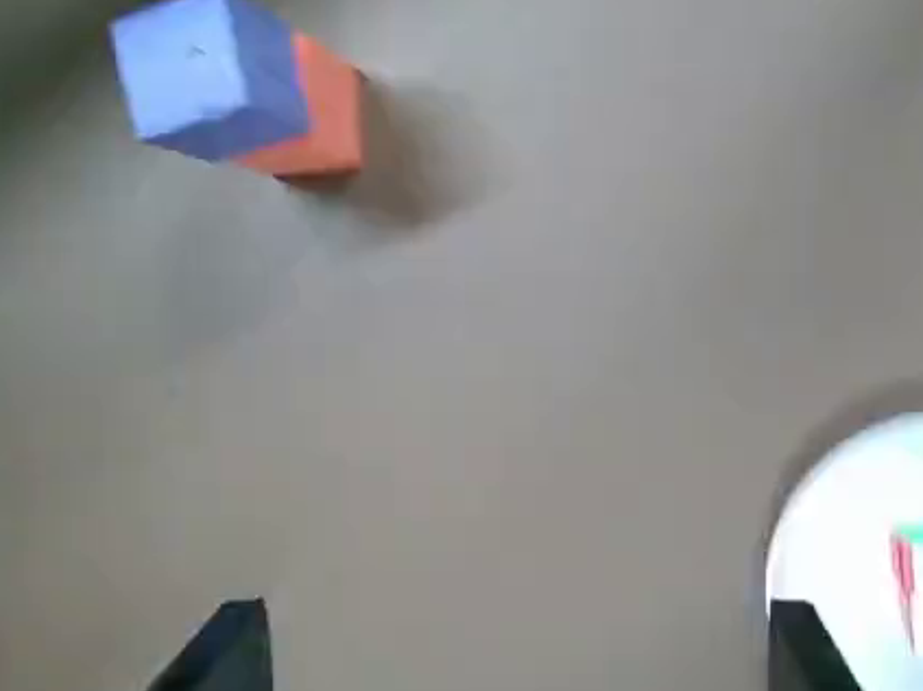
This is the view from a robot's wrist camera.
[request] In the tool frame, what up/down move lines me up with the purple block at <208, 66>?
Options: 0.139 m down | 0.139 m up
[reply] 0.139 m up
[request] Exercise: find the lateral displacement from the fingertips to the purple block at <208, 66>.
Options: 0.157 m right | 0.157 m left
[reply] 0.157 m left
